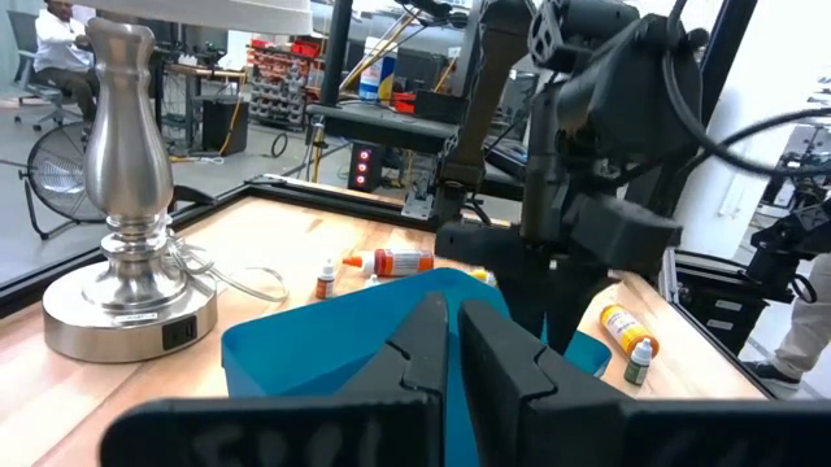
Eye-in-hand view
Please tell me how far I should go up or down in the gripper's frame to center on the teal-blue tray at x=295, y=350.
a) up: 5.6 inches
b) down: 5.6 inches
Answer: b
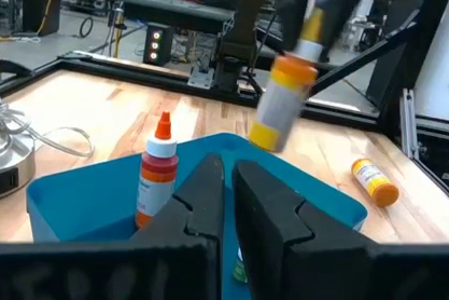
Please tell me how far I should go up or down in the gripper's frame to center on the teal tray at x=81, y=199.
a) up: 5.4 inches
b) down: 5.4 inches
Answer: b
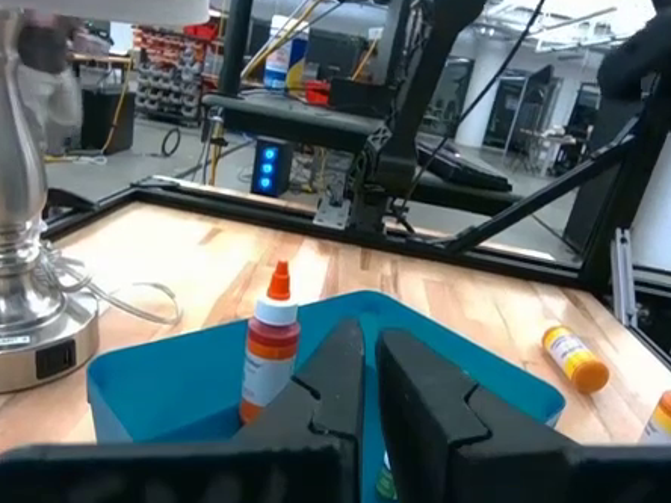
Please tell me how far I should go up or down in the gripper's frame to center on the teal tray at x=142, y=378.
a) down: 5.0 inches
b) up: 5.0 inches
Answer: a
